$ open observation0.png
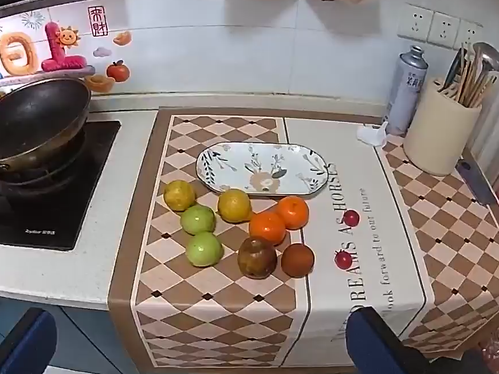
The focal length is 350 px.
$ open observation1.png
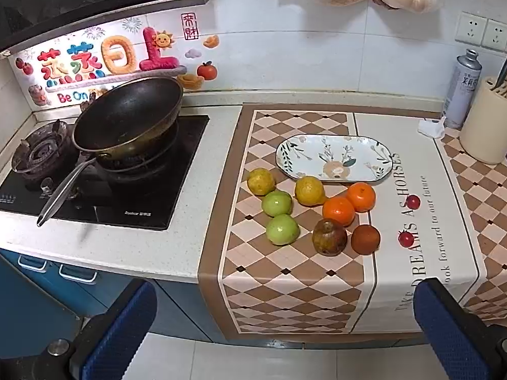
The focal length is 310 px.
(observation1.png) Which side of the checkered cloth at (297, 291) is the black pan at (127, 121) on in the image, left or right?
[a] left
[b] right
a

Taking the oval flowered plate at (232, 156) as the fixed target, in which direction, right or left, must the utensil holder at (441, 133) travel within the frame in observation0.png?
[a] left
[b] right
a

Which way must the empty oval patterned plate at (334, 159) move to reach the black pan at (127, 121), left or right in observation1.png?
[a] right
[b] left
b

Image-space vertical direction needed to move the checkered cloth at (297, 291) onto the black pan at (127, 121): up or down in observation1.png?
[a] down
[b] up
b

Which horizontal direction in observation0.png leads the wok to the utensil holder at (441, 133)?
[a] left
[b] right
b

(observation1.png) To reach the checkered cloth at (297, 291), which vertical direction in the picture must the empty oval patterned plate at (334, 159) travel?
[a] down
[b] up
a

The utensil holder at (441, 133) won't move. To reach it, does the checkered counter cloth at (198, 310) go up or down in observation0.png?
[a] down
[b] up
b

